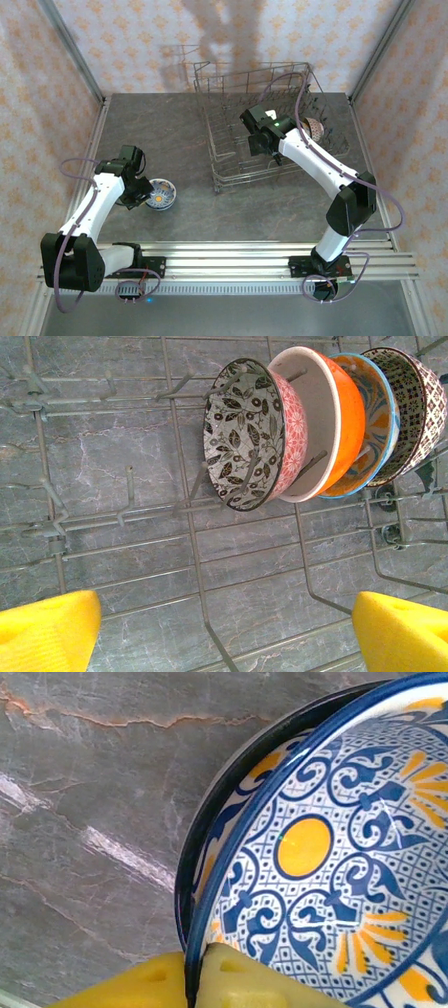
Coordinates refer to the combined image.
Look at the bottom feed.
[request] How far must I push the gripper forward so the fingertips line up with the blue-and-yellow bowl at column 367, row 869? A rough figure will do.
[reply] 2 inches
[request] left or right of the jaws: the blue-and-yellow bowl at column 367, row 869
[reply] right
